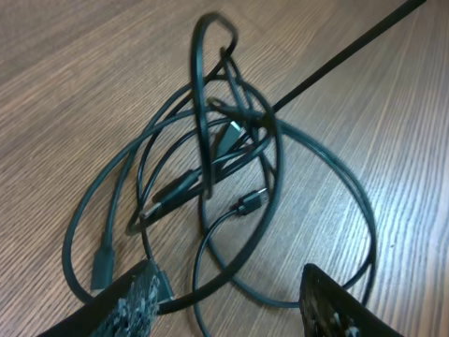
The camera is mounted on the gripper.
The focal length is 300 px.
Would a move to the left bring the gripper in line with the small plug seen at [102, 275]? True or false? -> True.
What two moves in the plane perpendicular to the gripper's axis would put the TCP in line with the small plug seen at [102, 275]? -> 77 millimetres left and 64 millimetres down.
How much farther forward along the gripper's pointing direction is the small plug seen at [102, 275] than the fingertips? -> 63 millimetres.
